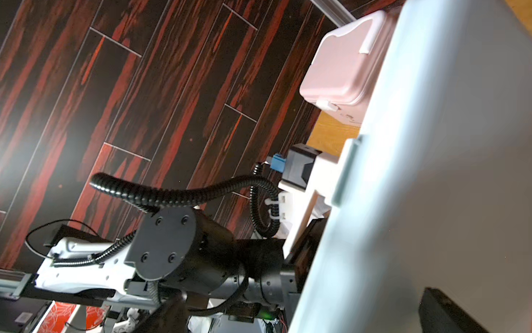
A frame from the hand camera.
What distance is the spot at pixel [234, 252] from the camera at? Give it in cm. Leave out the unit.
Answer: 22.5
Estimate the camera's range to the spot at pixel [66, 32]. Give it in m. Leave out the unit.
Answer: 0.624
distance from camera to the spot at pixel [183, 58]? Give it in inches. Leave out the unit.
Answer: 27.7
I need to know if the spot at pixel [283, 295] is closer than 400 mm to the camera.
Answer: yes
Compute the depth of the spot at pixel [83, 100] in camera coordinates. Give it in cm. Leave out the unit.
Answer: 66.3
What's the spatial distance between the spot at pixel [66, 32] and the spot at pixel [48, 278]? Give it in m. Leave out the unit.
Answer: 0.524
